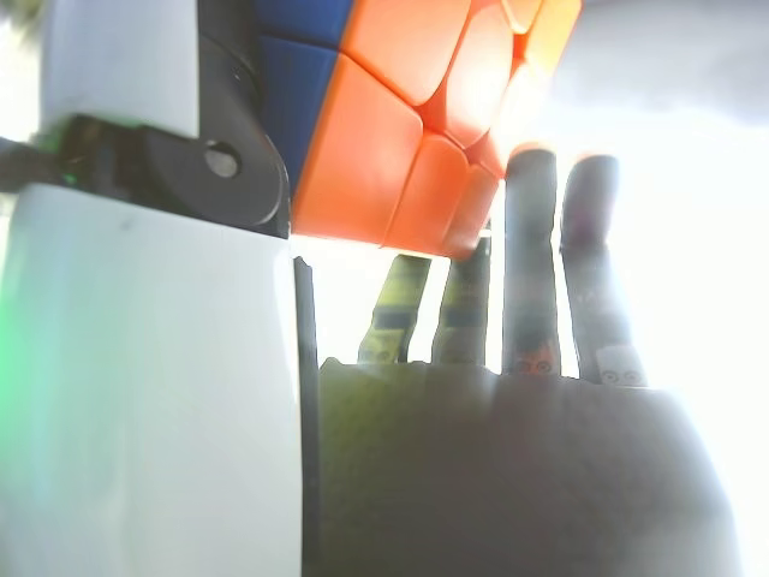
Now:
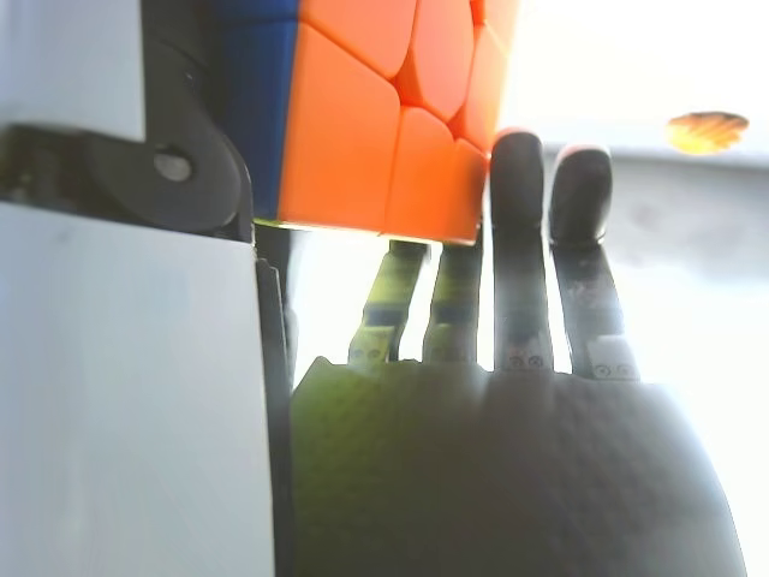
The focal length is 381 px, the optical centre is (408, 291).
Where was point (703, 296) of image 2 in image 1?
[734, 137]
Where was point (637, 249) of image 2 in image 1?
[652, 99]
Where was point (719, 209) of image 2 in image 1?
[741, 38]
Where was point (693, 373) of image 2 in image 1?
[732, 227]
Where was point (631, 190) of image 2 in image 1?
[638, 37]
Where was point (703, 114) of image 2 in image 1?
out of view
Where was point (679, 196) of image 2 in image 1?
[693, 32]
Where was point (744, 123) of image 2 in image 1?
out of view
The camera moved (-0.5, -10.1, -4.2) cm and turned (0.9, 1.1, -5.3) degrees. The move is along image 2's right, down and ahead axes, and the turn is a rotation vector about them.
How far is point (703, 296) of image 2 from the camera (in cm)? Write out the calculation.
Match in image 1: (734, 137)
Lens distortion: too large to triangulate
Depth ~ 34.8 cm
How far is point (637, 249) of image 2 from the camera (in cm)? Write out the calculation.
Match in image 1: (652, 99)
Lens distortion: too large to triangulate
Depth ~ 37.2 cm
